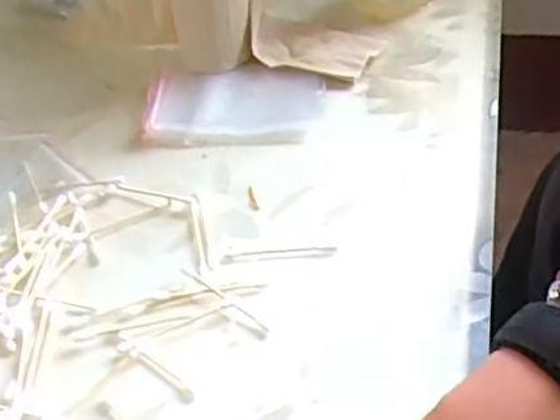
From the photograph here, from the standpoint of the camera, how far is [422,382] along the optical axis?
0.40 m

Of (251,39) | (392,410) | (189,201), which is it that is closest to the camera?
(392,410)

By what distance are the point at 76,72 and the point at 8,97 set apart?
0.177ft

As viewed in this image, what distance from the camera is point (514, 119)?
95.0 cm

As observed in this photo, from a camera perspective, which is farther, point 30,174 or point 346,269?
point 30,174

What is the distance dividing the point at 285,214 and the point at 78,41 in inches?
10.41

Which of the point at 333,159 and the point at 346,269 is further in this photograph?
the point at 333,159

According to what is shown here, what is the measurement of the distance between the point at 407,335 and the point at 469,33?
0.870 ft

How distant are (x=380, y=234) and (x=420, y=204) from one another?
34 mm

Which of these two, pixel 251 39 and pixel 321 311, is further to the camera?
pixel 251 39

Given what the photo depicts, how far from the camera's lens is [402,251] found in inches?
18.08

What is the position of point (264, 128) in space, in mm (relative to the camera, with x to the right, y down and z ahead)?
(-10, -54, 528)

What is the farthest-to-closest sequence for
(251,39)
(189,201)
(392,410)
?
(251,39)
(189,201)
(392,410)

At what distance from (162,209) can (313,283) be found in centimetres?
11.5

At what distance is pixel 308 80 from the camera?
557 mm

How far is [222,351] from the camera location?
1.383 feet

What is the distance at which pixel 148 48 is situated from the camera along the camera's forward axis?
2.004 feet

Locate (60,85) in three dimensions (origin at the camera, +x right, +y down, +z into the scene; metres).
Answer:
(-0.166, -0.094, 0.601)

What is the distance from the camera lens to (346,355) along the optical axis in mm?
411

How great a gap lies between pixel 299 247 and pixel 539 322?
188 millimetres

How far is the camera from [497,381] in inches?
11.35

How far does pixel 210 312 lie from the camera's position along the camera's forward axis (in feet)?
1.43

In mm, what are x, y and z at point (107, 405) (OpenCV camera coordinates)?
(-88, 99, 404)
